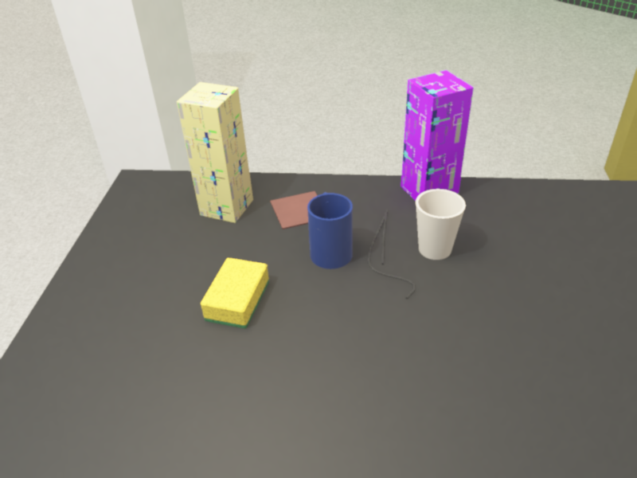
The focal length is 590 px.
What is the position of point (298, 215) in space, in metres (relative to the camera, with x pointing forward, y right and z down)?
(0.982, -0.033, -0.039)

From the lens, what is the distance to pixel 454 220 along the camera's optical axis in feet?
2.73

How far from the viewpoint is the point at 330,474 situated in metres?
0.63

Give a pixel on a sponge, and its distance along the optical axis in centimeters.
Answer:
[235,293], 79.8 centimeters

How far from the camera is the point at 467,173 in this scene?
7.686 feet

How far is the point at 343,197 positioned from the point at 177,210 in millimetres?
316

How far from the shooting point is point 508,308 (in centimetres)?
80.7

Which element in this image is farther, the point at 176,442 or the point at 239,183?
the point at 239,183

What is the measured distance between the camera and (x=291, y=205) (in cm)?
100.3

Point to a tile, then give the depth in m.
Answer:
[292,209], 0.994 m

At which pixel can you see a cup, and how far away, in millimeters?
(438, 228), 840 millimeters

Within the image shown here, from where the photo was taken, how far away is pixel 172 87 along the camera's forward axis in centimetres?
203.2

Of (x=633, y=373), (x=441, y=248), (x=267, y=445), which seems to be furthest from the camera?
(x=441, y=248)

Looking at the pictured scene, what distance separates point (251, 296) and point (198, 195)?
9.94 inches

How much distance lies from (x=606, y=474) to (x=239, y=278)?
0.50m

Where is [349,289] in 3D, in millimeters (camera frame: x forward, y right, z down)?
(847, 46, 73)

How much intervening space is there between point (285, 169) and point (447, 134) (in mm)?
1541

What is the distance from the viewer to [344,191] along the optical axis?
1035 millimetres

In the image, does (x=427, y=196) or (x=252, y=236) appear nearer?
(x=427, y=196)

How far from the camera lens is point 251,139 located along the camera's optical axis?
2.61 meters

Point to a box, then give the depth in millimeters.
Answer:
(216, 150), 892 millimeters
